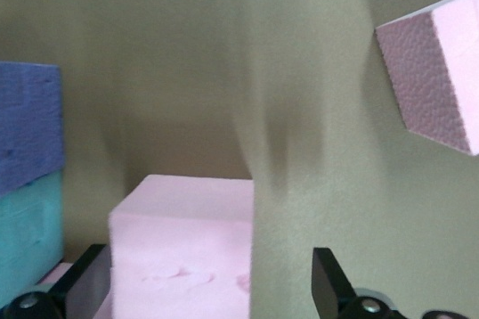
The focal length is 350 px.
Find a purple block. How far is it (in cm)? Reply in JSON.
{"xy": [4, 117], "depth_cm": 15.1}
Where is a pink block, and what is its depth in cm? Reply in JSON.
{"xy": [449, 53], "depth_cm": 13.0}
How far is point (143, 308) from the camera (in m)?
0.145
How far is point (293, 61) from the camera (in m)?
0.189
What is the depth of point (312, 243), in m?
0.207
